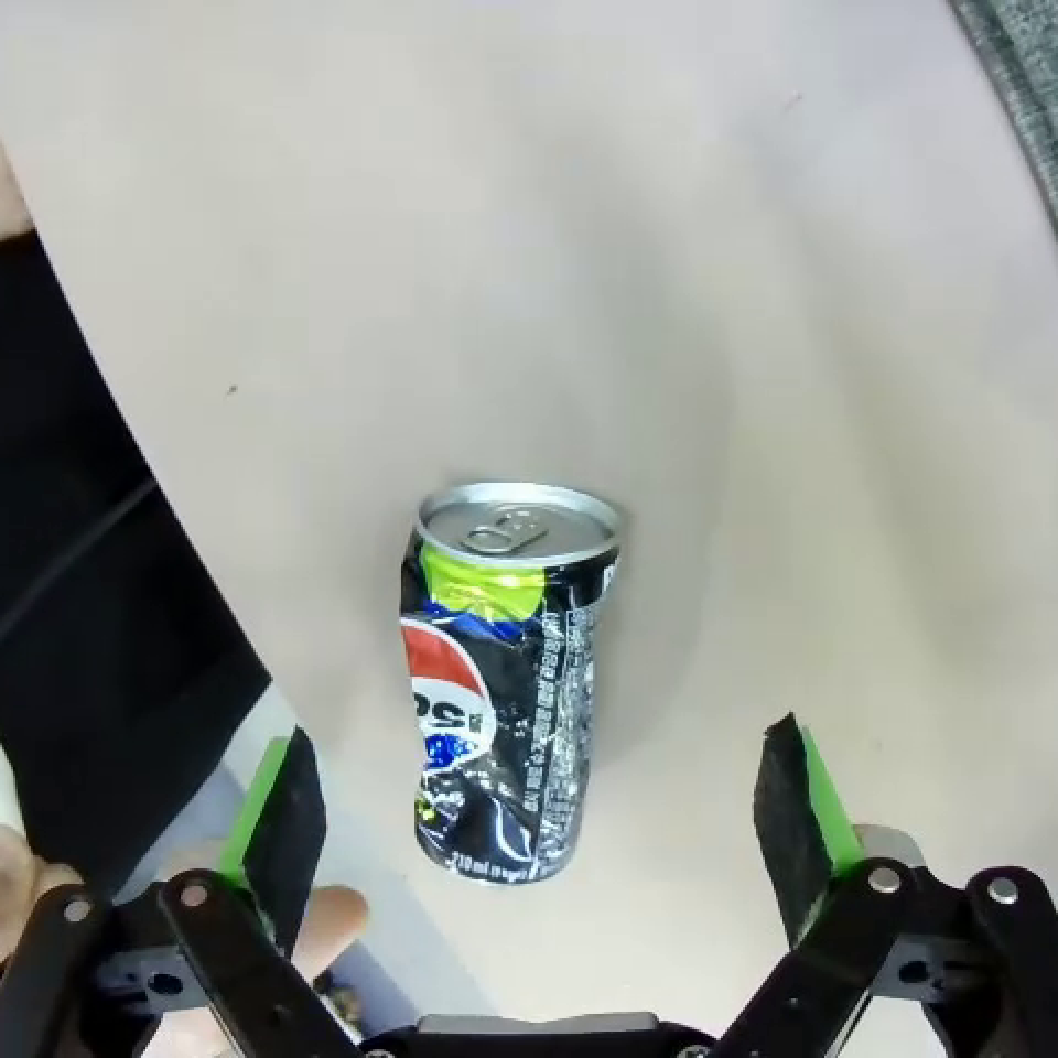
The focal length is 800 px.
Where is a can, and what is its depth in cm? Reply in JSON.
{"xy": [512, 560], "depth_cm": 17.3}
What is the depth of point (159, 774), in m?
0.361
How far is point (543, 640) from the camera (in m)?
0.181
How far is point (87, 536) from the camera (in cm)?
30.6
